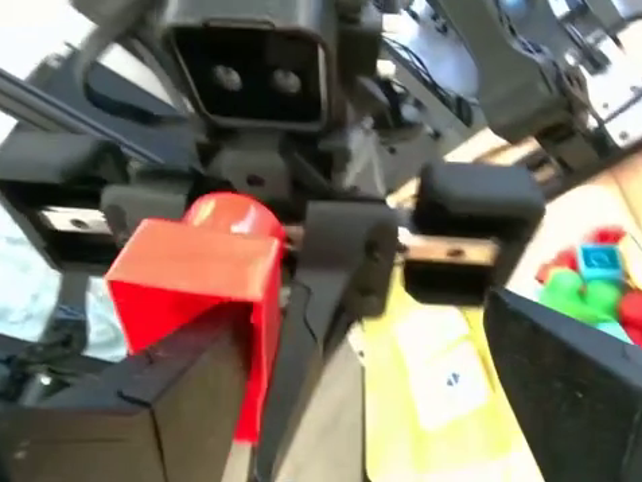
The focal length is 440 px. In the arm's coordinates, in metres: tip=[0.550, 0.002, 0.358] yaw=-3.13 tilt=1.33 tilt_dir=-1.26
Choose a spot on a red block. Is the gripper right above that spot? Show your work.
Red block: at (197, 263)
Where the gripper would land: (379, 313)
Gap right in the image ≈ -0.008 m
Gap up in the image ≈ -0.004 m
Image right, in the arm's axes = (cos(yaw), sin(yaw)) = (cos(-3.13), sin(-3.13)) = (-1.000, -0.012)
Image up, in the arm's axes = (-sin(yaw), cos(yaw)) = (0.012, -1.000)
Move = gap right * image right + gap up * image up = -0.008 * (-1.000, -0.012) + (-0.004) * (0.012, -1.000) = (0.008, 0.004) m
New position = tip + move = (0.550, 0.002) + (0.008, 0.004) = (0.558, 0.006) m
Length of the move = sqrt(0.008^2 + 0.004^2) = 0.009 m
Lined up (within 0.02 m)? 0.009 < 0.02, so yes
